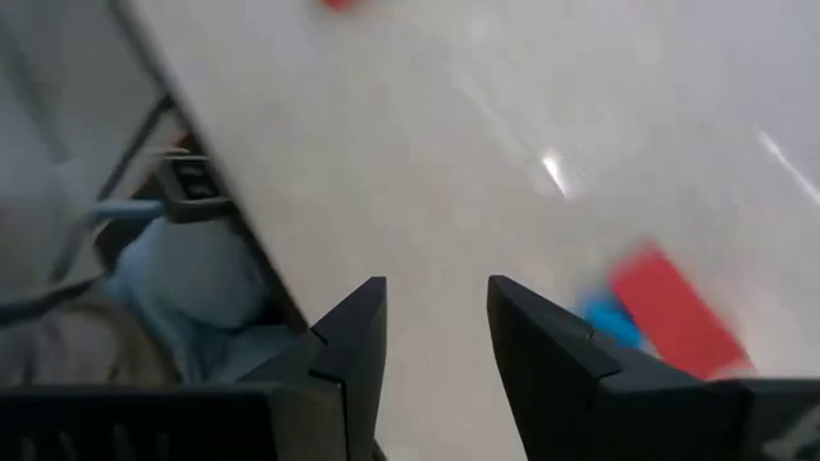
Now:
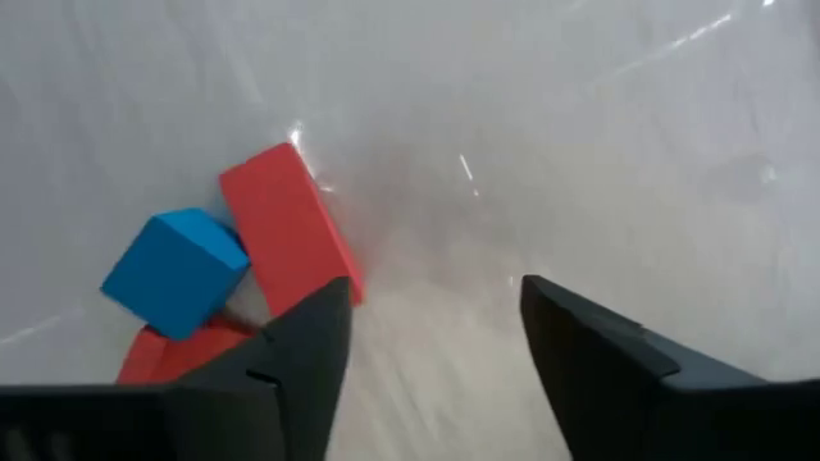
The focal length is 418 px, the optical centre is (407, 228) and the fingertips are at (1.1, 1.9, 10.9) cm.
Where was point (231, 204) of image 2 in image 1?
[620, 296]
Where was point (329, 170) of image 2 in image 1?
[693, 264]
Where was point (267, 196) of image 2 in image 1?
[653, 292]
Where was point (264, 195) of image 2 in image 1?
[651, 292]
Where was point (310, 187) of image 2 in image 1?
[687, 283]
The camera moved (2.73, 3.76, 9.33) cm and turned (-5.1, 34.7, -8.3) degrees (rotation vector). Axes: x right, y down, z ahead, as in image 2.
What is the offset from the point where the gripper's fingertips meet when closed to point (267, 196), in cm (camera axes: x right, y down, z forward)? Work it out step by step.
In image 1: (653, 292)
Lens distortion: small
Corrected for the turn = (653, 292) rotated by (5.1, -34.7, 8.3) degrees = (369, 260)
Parallax in x = 369 - 267 = 102 px
Pixels from centre = 369 - 407 = -38 px
Depth = (focal length · move right - pixels from centre · move ahead) / parallax = (418 · 2.73 - (-38) · 9.33) / 102 = (1141.14 - (-354.54)) / 102 = 1495.68 / 102 = 14.7 cm
Right of the camera = (x - centre x) · depth / focal length = (267 - 407) · 14.7 / 418 = -4.9 cm
Down from the camera = (y - centre y) · depth / focal length = (196 - 228) · 14.7 / 418 = -1.1 cm
Offset = (right, down, depth) - fingertips = (-4.9, -1.1, 14.7) - (1.1, 1.9, 10.9) = (-6.0, -3.0, 3.8) cm
Between the fingers? no
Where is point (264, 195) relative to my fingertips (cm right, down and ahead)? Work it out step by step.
In image 1: (651, 292)
Lens distortion: small
Corrected for the turn = (651, 292) rotated by (5.1, -34.7, 8.3) degrees = (367, 260)
Parallax in x = 367 - 264 = 103 px
Pixels from centre = 367 - 407 = -40 px
Depth = (focal length · move right - pixels from centre · move ahead) / parallax = (418 · 2.73 - (-40) · 9.33) / 103 = (1141.14 - (-373.2)) / 103 = 1514.34 / 103 = 14.7 cm
Right of the camera = (x - centre x) · depth / focal length = (264 - 407) · 14.7 / 418 = -5.0 cm
Down from the camera = (y - centre y) · depth / focal length = (195 - 228) · 14.7 / 418 = -1.2 cm
Offset = (right, down, depth) - fingertips = (-5.0, -1.2, 14.7) - (1.1, 1.9, 10.9) = (-6.1, -3.1, 3.8) cm
Between the fingers? no
